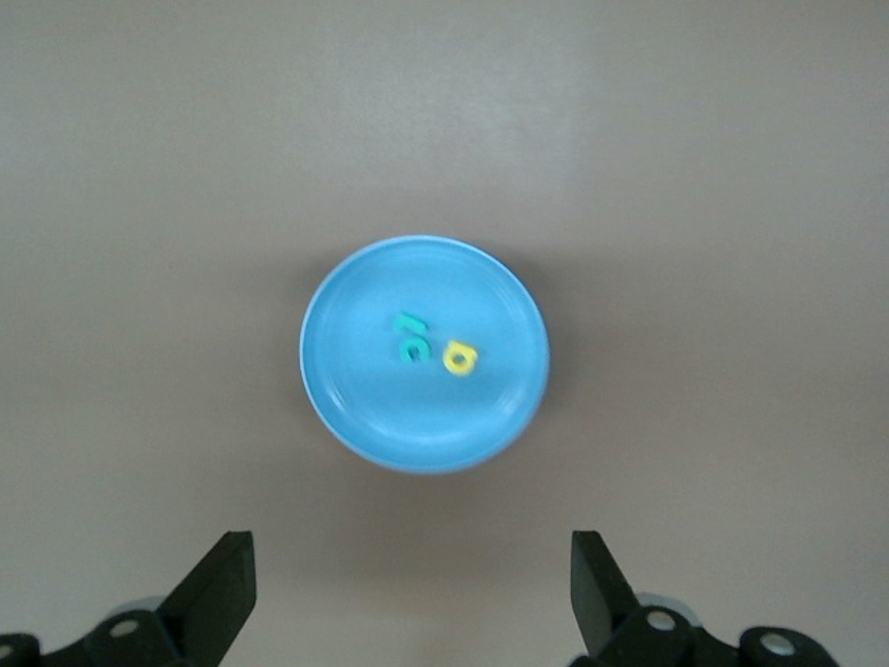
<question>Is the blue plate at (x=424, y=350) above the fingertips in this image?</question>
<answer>Yes.</answer>
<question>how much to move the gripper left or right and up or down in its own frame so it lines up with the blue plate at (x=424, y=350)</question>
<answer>Left by 0.010m / up by 0.028m.</answer>
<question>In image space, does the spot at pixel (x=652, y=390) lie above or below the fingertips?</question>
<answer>Above.</answer>
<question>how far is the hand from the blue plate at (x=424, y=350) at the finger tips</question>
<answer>Roughly 0.284m.</answer>
